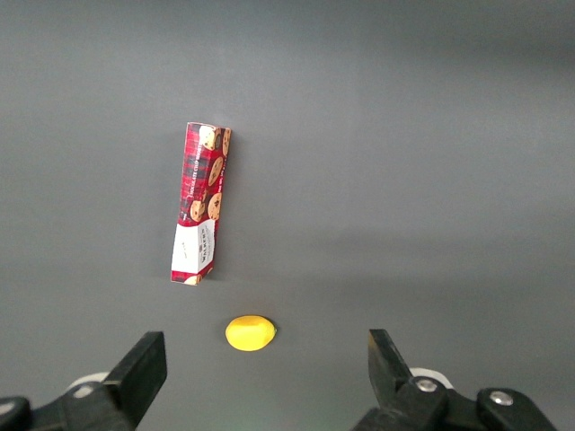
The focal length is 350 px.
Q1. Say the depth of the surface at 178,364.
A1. Maybe 63.1 cm.

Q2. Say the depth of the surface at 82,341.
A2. Maybe 60.6 cm.

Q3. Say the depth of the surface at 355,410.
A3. Maybe 67.2 cm.

